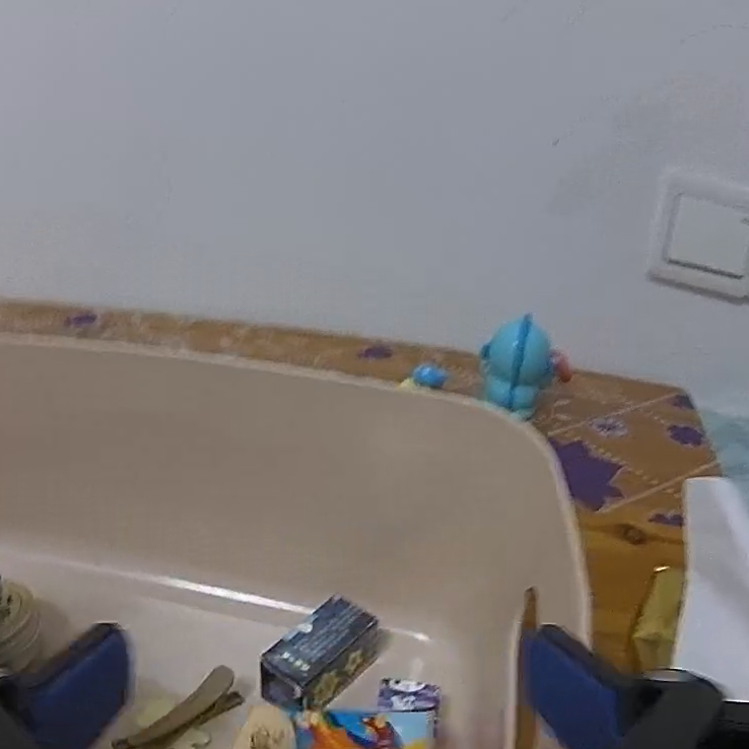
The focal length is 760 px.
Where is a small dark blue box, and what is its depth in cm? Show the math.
Position in the image: (321, 652)
Endpoints: (293, 630), (346, 686)
Span in pixels = sqrt((346 - 293)**2 + (686 - 630)**2) = 77 px
Physical span ~ 3.2 cm
Distance from the camera = focal length * physical span / span in pixels = 760 * 3.2 / 77 = 31.6 cm
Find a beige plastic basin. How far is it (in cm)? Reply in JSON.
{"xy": [184, 437], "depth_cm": 31.5}
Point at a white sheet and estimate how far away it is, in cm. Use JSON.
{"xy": [742, 591], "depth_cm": 25.9}
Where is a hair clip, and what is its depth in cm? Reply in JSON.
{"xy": [179, 728], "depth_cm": 27.5}
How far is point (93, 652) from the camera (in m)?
0.121
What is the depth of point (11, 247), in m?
0.618
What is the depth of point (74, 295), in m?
0.635
